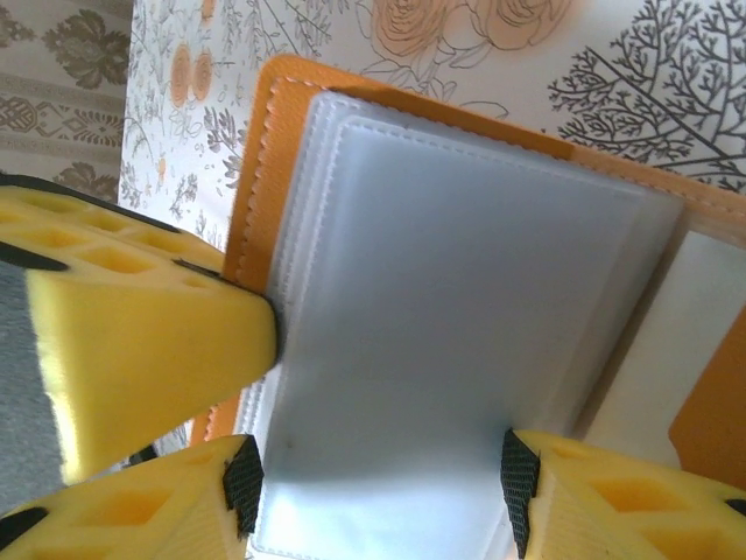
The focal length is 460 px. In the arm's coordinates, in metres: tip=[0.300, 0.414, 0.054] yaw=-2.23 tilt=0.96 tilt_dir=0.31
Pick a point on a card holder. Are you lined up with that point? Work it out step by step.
Card holder: pixel (459, 277)
Spot straight below the gripper: (383, 452)
Offset right in the image ≈ 0.019 m
Offset up in the image ≈ 0.035 m
Image right, in the arm's axes = (cos(yaw), sin(yaw)) = (cos(-2.23), sin(-2.23)) = (-0.612, -0.790)
Image up, in the arm's axes = (-sin(yaw), cos(yaw)) = (0.790, -0.612)
Move = offset right · image right + offset up · image up = 0.019 · (-0.612, -0.790) + 0.035 · (0.790, -0.612) = (0.016, -0.036) m
Target = tip + move = (0.300, 0.414) + (0.016, -0.036) = (0.316, 0.378) m
Distance to move = √(0.016² + (-0.036)²) = 0.039 m
Lined up (within 0.02 m)? 0.039 ≥ 0.02, so no
